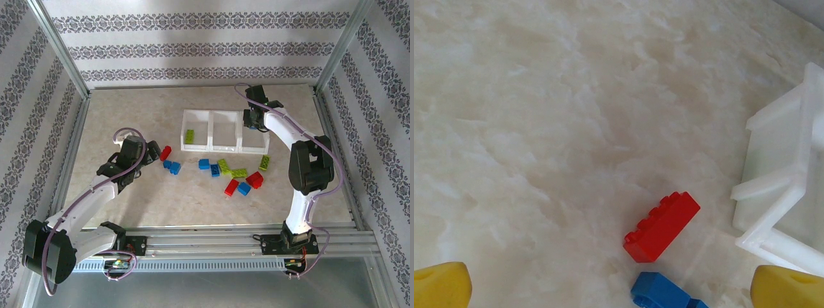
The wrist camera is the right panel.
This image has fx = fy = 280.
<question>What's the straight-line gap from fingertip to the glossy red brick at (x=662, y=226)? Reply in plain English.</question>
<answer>roughly 132 mm</answer>
